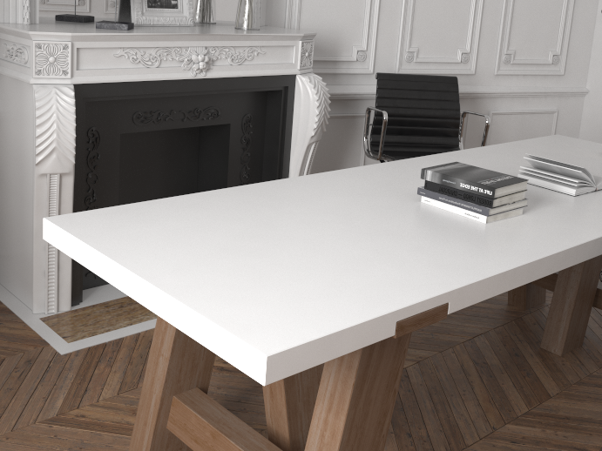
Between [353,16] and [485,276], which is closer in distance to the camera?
[485,276]

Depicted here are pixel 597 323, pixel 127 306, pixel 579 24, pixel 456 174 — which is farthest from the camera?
pixel 579 24

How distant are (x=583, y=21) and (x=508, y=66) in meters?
0.68

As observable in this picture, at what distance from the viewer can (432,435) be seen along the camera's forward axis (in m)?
2.57

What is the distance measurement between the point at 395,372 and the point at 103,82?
1806 millimetres

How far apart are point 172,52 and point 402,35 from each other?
68.1 inches

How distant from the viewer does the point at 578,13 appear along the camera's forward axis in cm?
506

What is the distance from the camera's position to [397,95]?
4226 mm

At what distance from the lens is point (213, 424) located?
2.13 meters

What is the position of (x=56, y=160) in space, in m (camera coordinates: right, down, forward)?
(-0.93, -0.25, 2.90)

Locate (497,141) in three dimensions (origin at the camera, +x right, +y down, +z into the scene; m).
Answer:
(1.29, -0.55, 5.06)

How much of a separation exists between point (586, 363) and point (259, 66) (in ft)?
6.18

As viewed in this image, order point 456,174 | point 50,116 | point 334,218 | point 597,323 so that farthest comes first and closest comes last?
point 597,323, point 50,116, point 456,174, point 334,218

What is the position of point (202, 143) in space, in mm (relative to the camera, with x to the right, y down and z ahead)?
(-503, -419, 3902)

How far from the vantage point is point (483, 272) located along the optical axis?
187cm

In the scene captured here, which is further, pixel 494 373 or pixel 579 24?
pixel 579 24

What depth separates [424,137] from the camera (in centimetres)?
432

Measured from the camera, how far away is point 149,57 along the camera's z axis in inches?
125

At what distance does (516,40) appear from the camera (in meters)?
4.89

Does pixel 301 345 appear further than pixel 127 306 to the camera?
No

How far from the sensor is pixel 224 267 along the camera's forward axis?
69.6 inches

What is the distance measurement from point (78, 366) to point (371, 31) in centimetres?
256

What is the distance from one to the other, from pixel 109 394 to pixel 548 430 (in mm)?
1460
